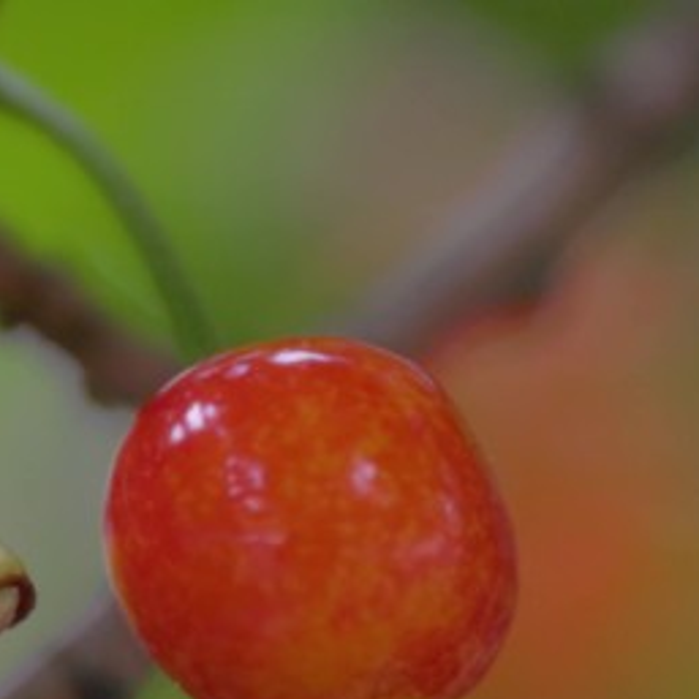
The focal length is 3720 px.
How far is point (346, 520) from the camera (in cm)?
16.6
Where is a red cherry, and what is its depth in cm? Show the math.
Location: (308, 539)
Edges: (167, 387), (455, 697)
Span in pixels = sqrt((455 - 167)^2 + (697 - 387)^2) = 423 px
Physical span: about 1.9 cm
Depth = focal length * physical span / span in pixels = 3720 * 1.9 / 423 = 16.7 cm
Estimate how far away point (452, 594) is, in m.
0.165
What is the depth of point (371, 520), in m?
0.166
